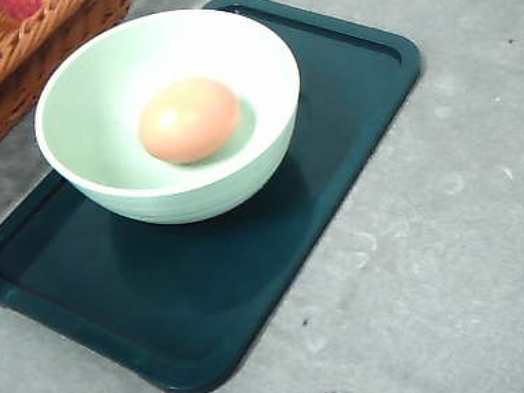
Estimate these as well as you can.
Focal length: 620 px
<question>Set the gripper width for the green bowl: how wide is it?</question>
<answer>roughly 12.9 cm</answer>
<question>What distance is there between the tray located at (172,300) and the green bowl located at (96,94)?</question>
<answer>roughly 12.5 cm</answer>
